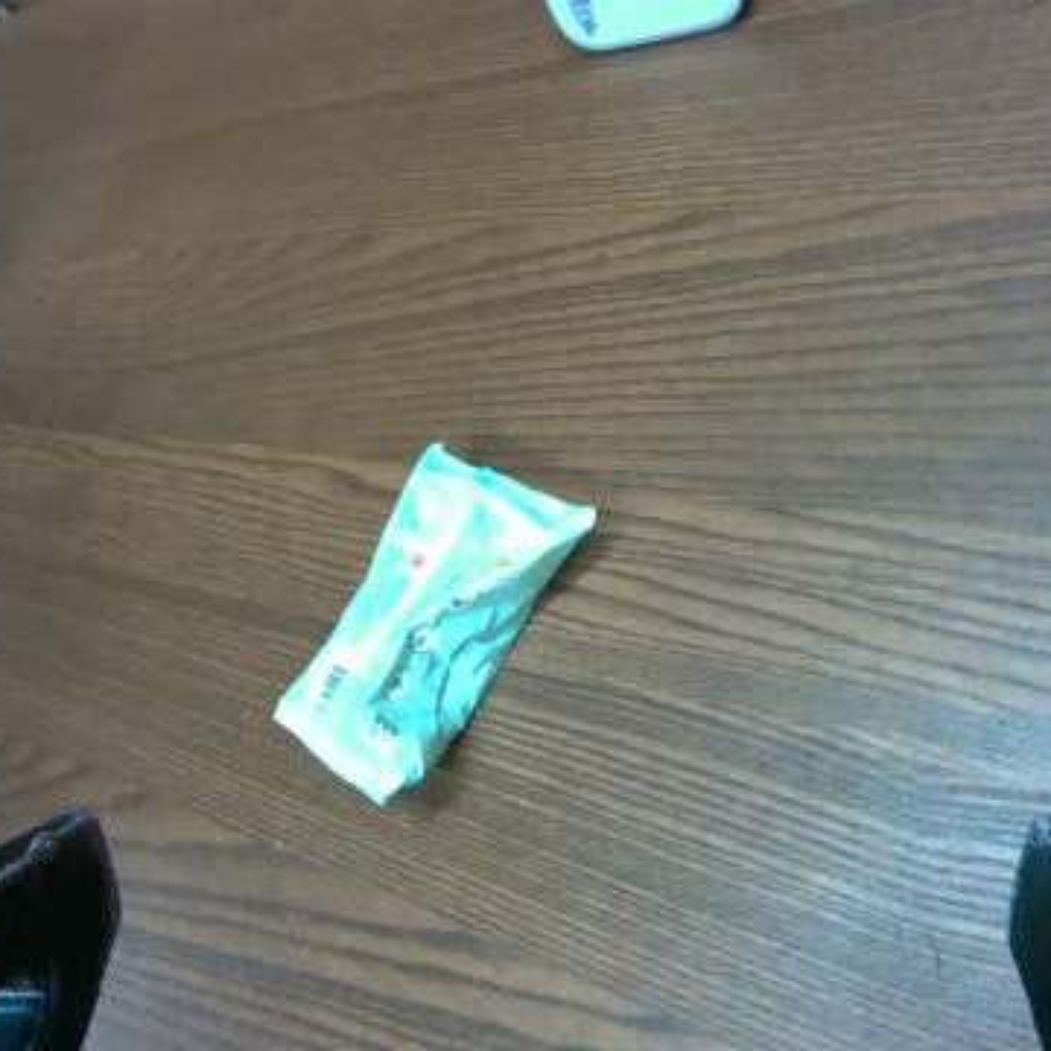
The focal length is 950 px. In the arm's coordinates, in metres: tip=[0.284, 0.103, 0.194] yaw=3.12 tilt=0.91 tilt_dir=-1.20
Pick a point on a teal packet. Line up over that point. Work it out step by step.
Teal packet: pixel (480, 538)
Where the gripper would land: (883, 896)
Offset right in the picture ≈ -0.119 m
Offset up in the picture ≈ 0.117 m
Picture right, in the arm's axes = (cos(yaw), sin(yaw)) = (cos(3.12), sin(3.12)) = (-1.000, 0.022)
Picture up, in the arm's axes = (-sin(yaw), cos(yaw)) = (-0.022, -1.000)
Move = offset right × picture right + offset up × picture up = -0.119 × (-1.000, 0.022) + 0.117 × (-0.022, -1.000) = (0.116, -0.120) m
New position = tip + move = (0.284, 0.103) + (0.116, -0.120) = (0.400, -0.017) m
Length of the move = √(0.116² + (-0.120)²) = 0.167 m
Already lined up (within 0.02 m)? 0.167 ≥ 0.02, so no
